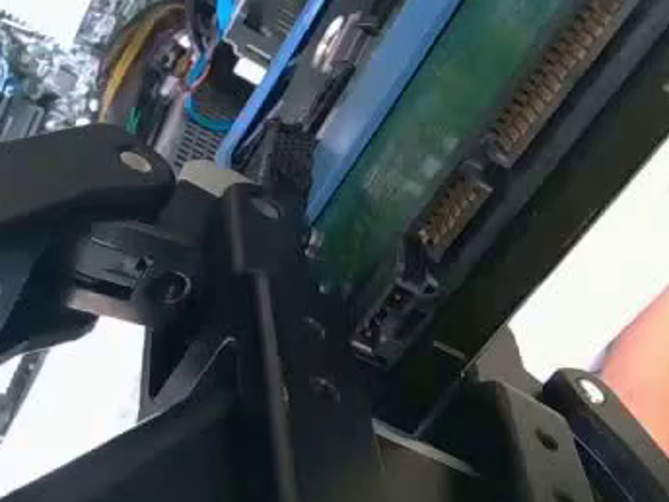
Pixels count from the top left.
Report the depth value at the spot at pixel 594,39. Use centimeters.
around 8.9 cm

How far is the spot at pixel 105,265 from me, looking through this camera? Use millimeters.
around 103 mm

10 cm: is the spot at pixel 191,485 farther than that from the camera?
no

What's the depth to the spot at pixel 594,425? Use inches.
around 4.4 in

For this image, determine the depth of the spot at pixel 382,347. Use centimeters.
around 10.9 cm

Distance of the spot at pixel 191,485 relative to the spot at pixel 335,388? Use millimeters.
around 19 mm

